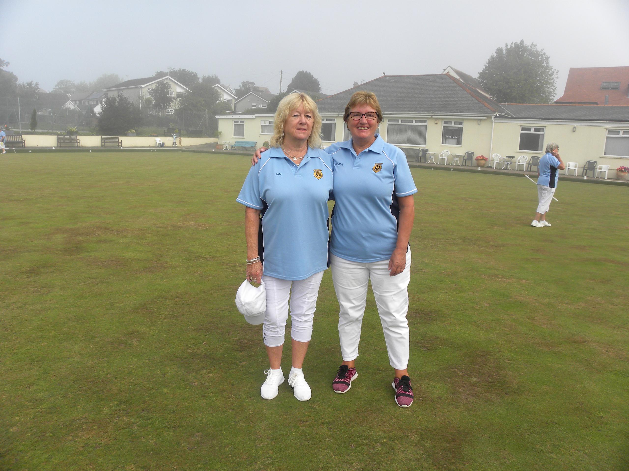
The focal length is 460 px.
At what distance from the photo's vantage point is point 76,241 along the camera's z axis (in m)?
6.71

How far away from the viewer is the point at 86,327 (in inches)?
153

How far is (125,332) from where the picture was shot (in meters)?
3.83

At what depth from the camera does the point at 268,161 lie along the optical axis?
2.74 m

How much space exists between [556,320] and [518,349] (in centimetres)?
89

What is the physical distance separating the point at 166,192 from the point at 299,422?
987 cm

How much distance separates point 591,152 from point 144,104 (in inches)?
1925

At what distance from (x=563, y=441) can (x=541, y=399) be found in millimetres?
434

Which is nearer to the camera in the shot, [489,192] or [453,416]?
[453,416]

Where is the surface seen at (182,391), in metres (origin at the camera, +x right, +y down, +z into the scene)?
(-0.86, 1.02, 3.02)

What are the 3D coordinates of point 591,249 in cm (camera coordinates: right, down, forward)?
(433, 22, 723)

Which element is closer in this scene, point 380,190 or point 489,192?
point 380,190

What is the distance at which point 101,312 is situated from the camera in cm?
419

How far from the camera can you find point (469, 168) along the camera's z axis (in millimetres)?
24359

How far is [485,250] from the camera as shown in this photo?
7008 millimetres

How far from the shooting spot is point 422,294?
504cm

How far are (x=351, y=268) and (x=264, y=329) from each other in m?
0.69

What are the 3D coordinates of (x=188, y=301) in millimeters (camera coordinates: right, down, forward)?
(-1245, 656, 4562)

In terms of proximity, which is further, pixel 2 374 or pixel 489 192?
pixel 489 192

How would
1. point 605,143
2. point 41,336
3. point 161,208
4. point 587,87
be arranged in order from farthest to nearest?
point 587,87, point 605,143, point 161,208, point 41,336

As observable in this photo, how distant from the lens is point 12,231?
7.15 meters

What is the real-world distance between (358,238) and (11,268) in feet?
14.9

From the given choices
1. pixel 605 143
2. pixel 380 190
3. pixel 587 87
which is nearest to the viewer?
pixel 380 190
